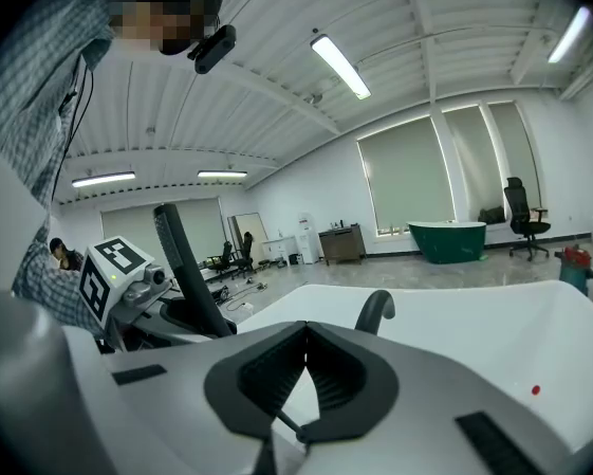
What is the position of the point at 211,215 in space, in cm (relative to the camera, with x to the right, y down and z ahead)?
(-280.2, -73.8, 491.7)

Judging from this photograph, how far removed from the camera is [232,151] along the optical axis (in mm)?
3247

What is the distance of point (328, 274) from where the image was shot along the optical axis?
300.9 centimetres

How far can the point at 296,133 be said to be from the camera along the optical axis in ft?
10.280

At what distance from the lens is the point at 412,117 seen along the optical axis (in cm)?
226.1

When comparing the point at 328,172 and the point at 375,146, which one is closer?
the point at 375,146

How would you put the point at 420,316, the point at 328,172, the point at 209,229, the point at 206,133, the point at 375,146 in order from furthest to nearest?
the point at 209,229 > the point at 328,172 > the point at 375,146 > the point at 206,133 > the point at 420,316

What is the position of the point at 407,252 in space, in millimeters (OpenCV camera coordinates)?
(2296, 303, 2841)

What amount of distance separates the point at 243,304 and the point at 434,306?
248.3 cm

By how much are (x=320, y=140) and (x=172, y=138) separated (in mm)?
3019

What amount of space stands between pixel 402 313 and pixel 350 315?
28.7cm

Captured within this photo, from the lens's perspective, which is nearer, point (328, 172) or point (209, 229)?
point (328, 172)

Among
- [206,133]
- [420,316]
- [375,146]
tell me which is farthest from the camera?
[375,146]

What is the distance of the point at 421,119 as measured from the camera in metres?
2.177

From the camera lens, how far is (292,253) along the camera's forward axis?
4606mm

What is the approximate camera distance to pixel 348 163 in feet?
10.941

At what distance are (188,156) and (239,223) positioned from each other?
265.2 centimetres

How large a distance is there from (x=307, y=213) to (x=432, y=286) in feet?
10.942

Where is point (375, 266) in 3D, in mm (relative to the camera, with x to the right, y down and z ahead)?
(1510, 545, 2781)

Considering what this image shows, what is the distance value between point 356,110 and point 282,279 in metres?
3.809

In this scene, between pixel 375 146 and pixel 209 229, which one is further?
pixel 209 229

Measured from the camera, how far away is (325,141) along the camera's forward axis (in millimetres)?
3285

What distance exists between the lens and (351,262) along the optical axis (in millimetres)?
3350
